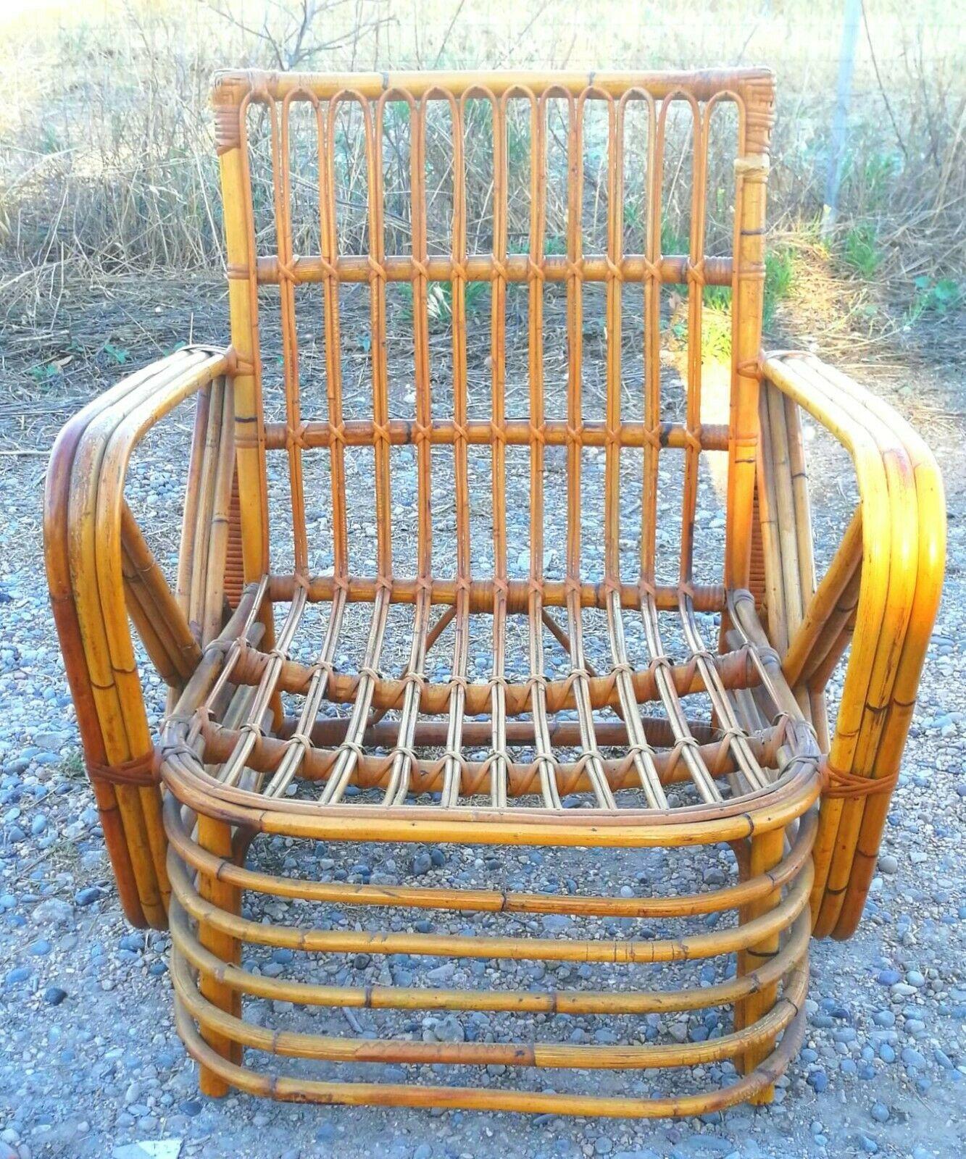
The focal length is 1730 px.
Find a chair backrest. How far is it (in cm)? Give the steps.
Location: (492, 324)
Edges: (237, 370), (761, 272)
Apparent size = √((761 − 237)² + (370 − 272)²) = 533 px
Physical size ≈ 53.4 cm
Depth = focal length × physical size ÷ apparent size = 1730 × 53.4 ÷ 533 = 173.3 cm
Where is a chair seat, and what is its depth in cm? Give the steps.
Location: (490, 721)
Edges: (171, 716), (811, 730)
Apparent size = √((811 − 171)² + (730 − 716)²) = 640 px
Physical size ≈ 55.5 cm
Depth = focal length × physical size ÷ apparent size = 1730 × 55.5 ÷ 640 = 150.0 cm
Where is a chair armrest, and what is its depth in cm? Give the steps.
Location: (100, 612)
Edges: (114, 390), (132, 923)
Apparent size = √((132 − 114)² + (923 − 390)²) = 533 px
Physical size ≈ 41.4 cm
Depth = focal length × physical size ÷ apparent size = 1730 × 41.4 ÷ 533 = 134.4 cm
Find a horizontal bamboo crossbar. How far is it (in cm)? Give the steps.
Location: (493, 268)
Edges: (229, 272), (730, 268)
Apparent size = √((730 − 229)² + (272 − 268)²) = 501 px
Physical size ≈ 46.3 cm
Depth = focal length × physical size ÷ apparent size = 1730 × 46.3 ÷ 501 = 159.9 cm
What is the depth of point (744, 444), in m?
1.60
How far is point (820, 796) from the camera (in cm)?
137.2
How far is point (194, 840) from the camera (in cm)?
138.1
